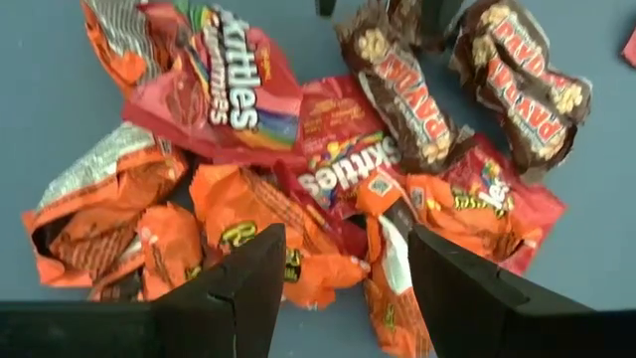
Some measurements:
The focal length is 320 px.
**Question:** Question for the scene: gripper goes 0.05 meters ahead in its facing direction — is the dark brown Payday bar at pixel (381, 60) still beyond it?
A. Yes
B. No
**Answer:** A

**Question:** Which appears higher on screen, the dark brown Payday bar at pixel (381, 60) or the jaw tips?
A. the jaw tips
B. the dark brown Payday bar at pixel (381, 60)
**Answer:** B

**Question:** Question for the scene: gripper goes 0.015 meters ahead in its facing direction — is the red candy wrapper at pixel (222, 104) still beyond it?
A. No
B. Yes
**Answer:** B

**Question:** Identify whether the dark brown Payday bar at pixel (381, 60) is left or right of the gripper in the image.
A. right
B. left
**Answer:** A

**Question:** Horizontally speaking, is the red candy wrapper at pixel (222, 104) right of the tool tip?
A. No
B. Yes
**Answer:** A

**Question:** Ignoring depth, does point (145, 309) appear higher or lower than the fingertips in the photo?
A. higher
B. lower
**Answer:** B

